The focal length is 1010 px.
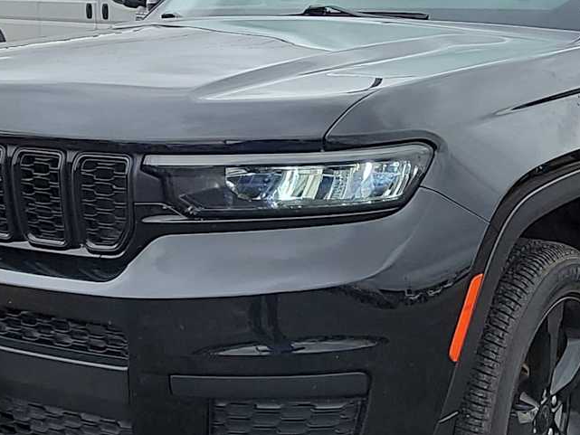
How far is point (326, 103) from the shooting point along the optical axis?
186cm

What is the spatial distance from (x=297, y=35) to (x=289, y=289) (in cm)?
106

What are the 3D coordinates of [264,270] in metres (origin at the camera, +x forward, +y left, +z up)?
(1.79, 0.05, -0.10)

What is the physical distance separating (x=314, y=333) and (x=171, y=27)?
153 centimetres

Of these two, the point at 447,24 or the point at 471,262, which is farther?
the point at 447,24

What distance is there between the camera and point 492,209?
2.00m

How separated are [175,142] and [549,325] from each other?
1.06 meters

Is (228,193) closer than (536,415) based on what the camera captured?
Yes

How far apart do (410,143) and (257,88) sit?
320mm

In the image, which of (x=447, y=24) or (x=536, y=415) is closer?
(x=536, y=415)

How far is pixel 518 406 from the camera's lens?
229cm

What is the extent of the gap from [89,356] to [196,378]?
0.74ft

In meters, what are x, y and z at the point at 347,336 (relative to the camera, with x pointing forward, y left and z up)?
(1.81, -0.10, -0.21)

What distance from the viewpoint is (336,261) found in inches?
70.8

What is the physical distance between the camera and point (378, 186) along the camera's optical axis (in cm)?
186

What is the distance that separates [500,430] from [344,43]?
995mm

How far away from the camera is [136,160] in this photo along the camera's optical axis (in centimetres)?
187

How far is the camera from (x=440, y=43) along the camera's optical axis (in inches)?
97.8

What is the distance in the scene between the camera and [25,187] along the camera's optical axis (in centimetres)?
199

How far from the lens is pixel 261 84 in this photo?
2006 millimetres

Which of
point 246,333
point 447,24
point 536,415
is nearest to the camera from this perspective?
point 246,333

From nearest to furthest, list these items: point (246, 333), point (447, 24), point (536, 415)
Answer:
1. point (246, 333)
2. point (536, 415)
3. point (447, 24)

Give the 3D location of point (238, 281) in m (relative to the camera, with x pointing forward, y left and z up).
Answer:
(1.79, 0.09, -0.11)
